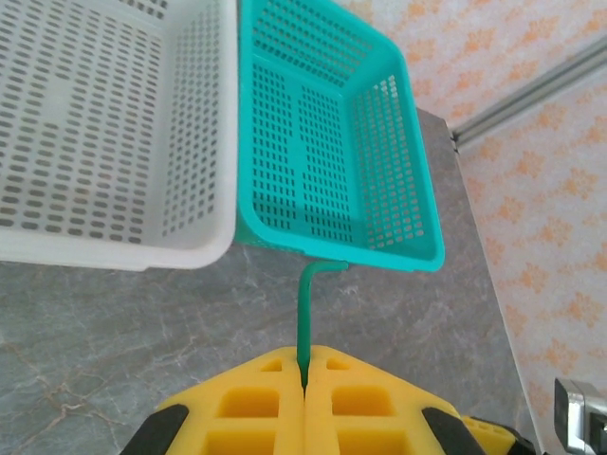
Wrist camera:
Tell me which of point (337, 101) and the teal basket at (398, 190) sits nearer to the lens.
The teal basket at (398, 190)

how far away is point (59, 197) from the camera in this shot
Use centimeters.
About 31.2 cm

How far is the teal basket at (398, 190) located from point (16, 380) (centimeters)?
About 42.7 cm

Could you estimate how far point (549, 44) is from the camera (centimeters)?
About 62.5 cm

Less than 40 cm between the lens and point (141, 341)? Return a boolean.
True

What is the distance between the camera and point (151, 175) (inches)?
About 14.3 in

